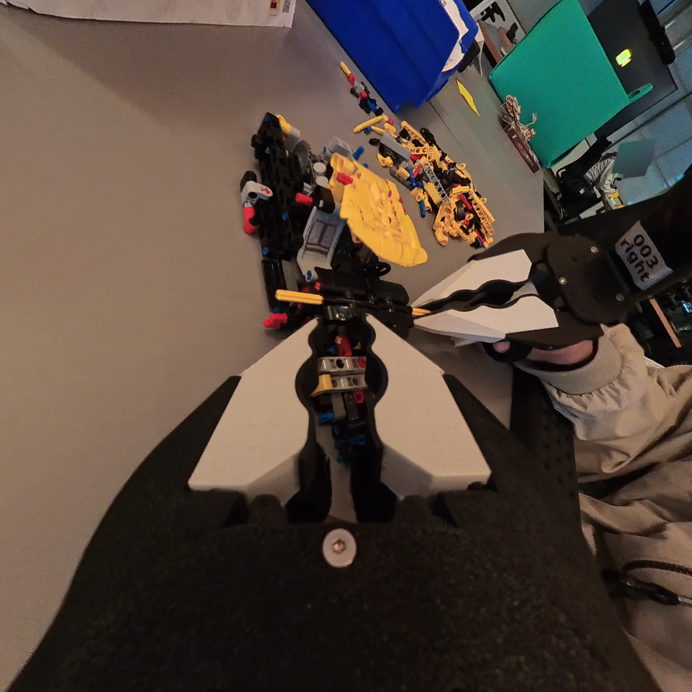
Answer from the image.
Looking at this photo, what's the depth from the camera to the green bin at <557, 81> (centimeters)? 96.1 cm from the camera.
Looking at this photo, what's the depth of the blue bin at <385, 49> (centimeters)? 35.2 cm from the camera.
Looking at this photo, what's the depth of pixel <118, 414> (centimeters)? 11.6 cm from the camera.
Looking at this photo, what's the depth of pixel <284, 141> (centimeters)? 18.5 cm from the camera.
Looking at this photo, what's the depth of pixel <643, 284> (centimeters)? 19.8 cm from the camera.
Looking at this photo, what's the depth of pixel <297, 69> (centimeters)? 28.6 cm from the camera.
